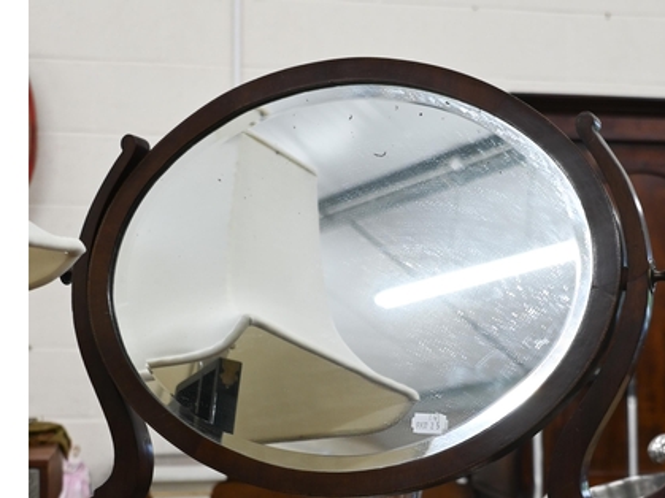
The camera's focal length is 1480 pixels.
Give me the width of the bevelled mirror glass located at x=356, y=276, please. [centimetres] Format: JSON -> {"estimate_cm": 39.0}
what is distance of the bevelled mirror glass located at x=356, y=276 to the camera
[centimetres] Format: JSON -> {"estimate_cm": 119.1}
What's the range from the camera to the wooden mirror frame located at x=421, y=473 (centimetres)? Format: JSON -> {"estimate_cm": 113.4}
